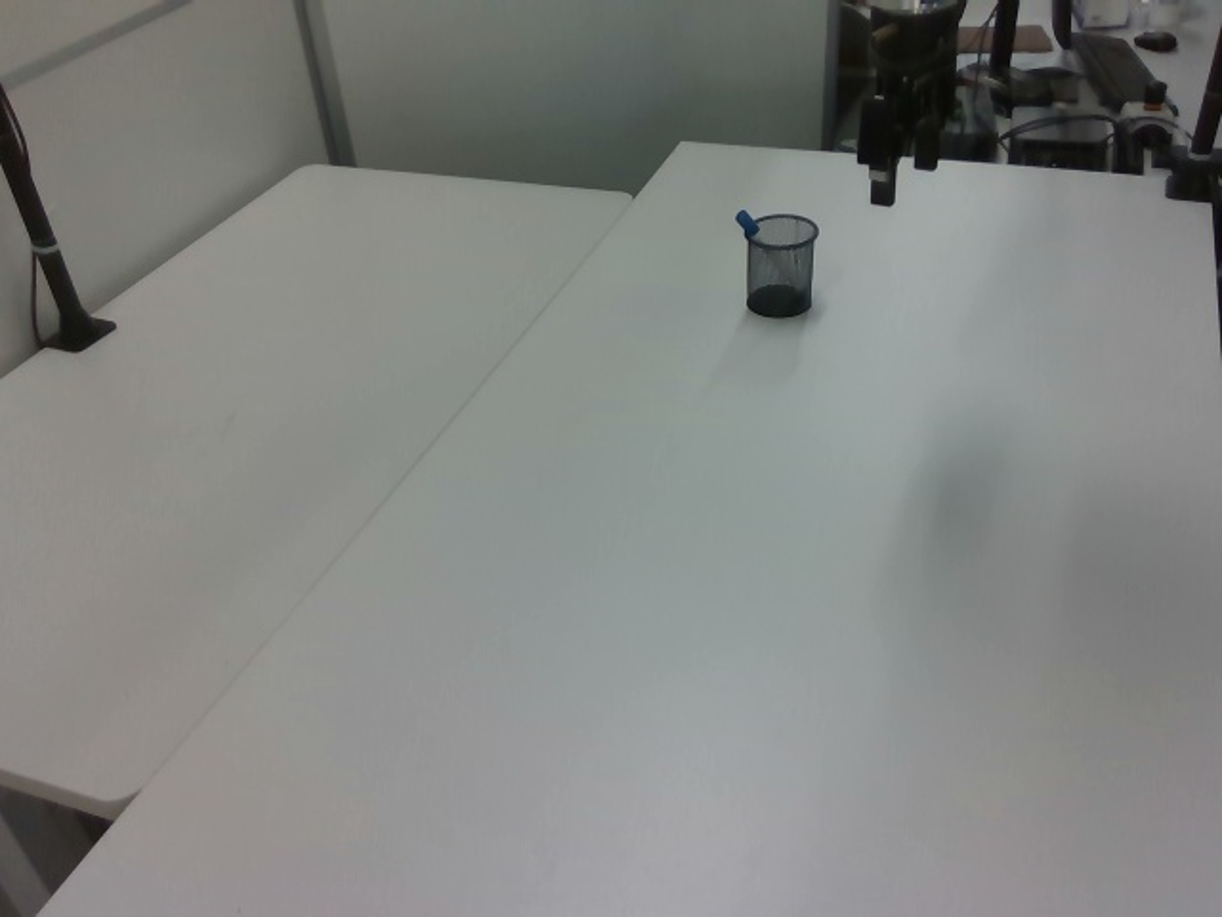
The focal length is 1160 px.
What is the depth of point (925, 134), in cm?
110.1
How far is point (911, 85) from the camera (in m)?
1.014
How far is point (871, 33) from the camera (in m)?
1.007
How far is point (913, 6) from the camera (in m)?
0.959
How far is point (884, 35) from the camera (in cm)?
99.1
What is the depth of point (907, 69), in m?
0.995
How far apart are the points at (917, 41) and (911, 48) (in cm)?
0.8
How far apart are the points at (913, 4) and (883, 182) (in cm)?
15.1
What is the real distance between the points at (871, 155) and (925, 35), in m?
0.105
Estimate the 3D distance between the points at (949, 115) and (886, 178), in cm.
12.0
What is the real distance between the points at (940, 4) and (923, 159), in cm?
18.1
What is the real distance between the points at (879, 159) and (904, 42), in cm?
9.7
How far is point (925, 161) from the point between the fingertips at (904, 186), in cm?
4.4
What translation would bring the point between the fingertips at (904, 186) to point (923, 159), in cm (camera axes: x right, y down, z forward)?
2.4, -3.1, 2.2
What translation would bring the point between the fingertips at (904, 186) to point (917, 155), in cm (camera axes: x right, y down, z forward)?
1.9, -3.5, 2.4
